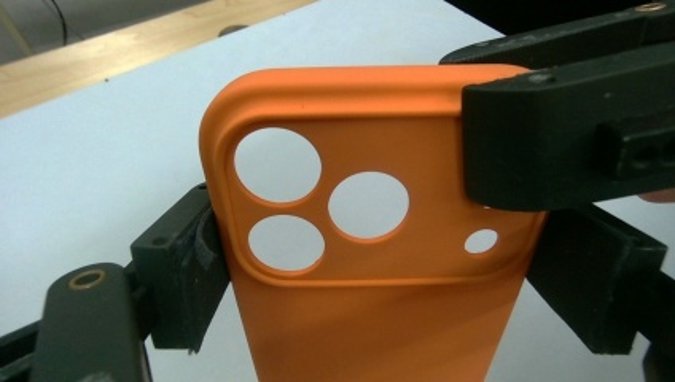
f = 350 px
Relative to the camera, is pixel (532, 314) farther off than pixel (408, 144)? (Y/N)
Y
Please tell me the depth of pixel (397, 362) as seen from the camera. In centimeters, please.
Estimated at 9.8 centimeters.
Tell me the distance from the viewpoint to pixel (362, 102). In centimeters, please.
I'd say 5.8 centimeters.
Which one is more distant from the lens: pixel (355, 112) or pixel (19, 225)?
Probably pixel (19, 225).
